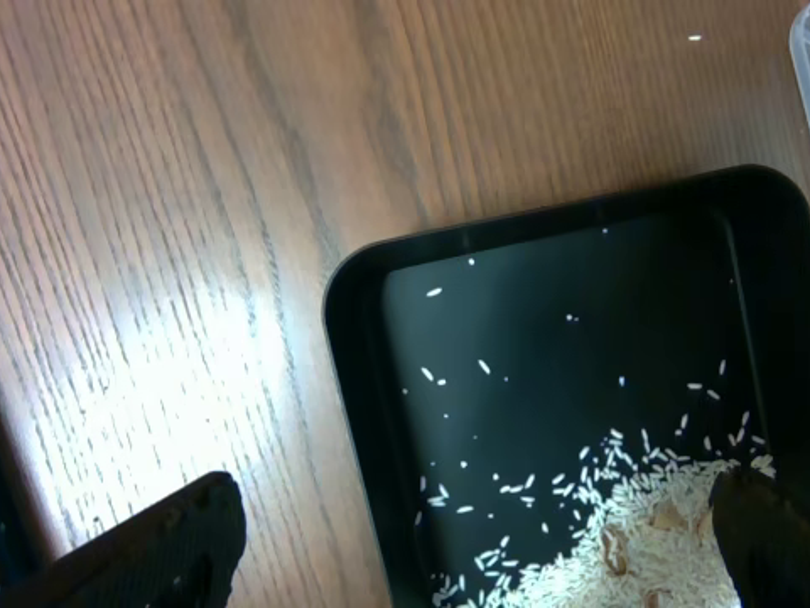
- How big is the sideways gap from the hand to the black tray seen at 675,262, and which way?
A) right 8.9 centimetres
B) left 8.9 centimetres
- A
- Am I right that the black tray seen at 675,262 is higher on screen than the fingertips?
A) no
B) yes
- B
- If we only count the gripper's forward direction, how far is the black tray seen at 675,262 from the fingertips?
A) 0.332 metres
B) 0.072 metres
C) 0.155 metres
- C
